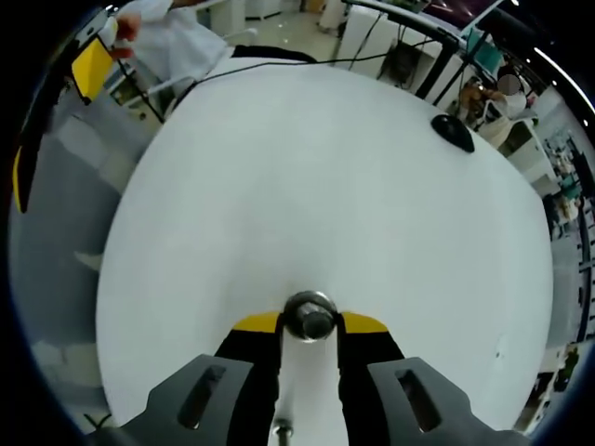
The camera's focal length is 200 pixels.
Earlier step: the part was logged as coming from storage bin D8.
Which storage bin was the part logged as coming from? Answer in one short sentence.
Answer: The part was logged as coming from storage bin D8.
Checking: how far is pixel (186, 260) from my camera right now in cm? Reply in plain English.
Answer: The range from the camera to pixel (186, 260) is 15.4 cm.
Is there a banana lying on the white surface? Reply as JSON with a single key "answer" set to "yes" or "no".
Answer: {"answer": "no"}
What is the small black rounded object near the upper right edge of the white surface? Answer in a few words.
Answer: It looks like a computer mouse
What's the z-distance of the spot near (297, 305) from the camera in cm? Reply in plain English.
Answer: From the lens, the spot near (297, 305) is about 12.5 cm away.
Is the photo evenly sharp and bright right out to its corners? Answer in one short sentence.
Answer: No, it is somewhat blurry and the corners fall into darkness.
